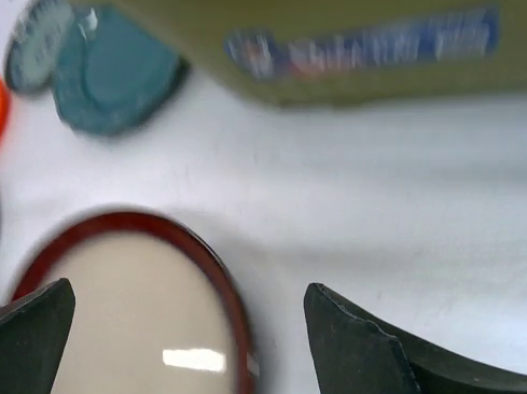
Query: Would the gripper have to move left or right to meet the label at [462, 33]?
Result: Right
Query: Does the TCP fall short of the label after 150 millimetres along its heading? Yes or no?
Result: No
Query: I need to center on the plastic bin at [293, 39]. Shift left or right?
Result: Right
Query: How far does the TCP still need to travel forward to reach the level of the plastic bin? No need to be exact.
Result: 111 millimetres
